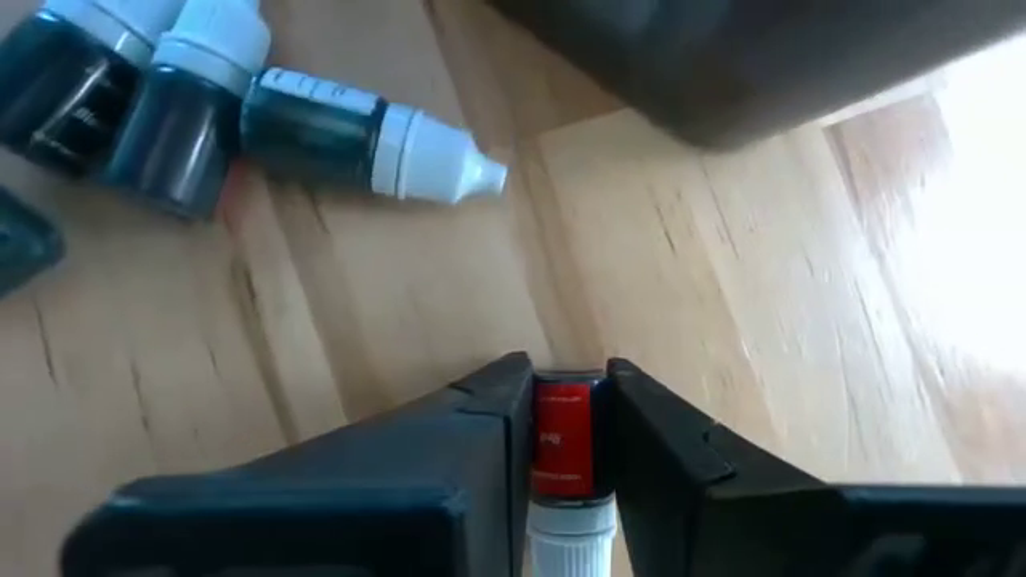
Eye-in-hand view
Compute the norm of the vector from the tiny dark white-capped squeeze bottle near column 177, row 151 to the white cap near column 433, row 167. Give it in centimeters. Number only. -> 4.3
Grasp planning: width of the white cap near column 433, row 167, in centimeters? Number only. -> 1.4
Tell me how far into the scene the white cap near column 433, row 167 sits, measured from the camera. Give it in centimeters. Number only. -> 9.6
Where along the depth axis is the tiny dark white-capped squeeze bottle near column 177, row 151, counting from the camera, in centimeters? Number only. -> 8.8
